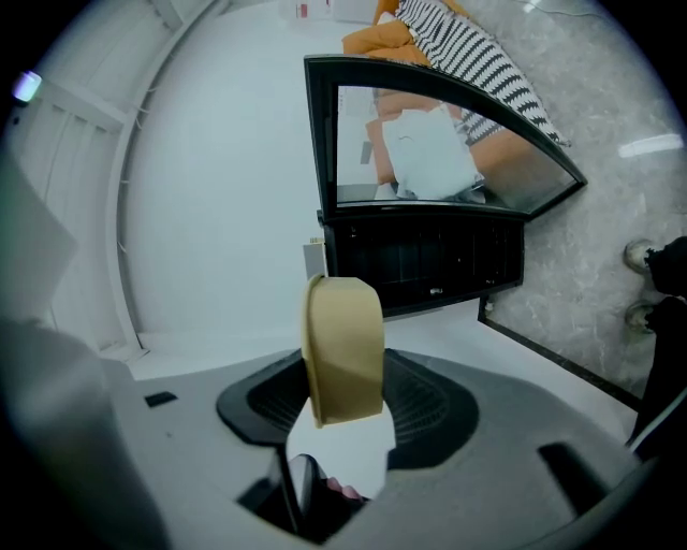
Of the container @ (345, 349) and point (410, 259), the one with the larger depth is point (410, 259).
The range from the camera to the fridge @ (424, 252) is 0.834 metres.
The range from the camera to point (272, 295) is 0.847 metres.
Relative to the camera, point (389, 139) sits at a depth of 0.603 metres.
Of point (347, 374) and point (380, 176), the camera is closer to point (347, 374).
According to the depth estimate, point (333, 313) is 0.094 metres from the camera.
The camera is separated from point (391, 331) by 0.872 metres.
